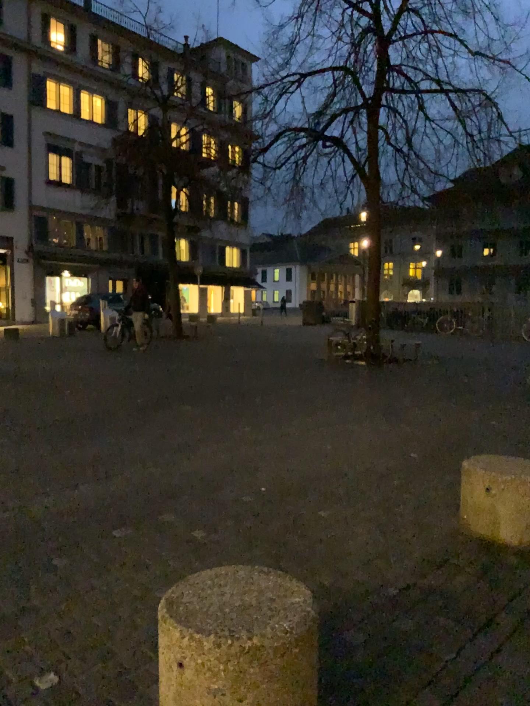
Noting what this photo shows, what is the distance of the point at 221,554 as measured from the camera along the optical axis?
3.11 metres

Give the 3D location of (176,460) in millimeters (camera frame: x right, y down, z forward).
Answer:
(-731, 967, 4926)

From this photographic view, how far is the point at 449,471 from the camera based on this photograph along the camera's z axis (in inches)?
186

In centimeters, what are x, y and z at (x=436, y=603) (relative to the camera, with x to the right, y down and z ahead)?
(78, 117, 267)

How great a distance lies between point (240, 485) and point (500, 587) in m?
1.99

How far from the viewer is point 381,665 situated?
2207mm

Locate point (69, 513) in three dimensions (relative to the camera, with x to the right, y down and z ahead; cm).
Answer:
(-120, 103, 362)

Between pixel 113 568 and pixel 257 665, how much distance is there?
1486 mm

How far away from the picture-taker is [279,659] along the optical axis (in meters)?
1.67

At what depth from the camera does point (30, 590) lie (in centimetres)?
267

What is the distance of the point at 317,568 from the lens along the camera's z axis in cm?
301

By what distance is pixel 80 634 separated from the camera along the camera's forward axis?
7.64 ft

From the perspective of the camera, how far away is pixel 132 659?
218 cm

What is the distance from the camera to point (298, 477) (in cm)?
455

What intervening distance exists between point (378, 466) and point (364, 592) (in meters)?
2.16
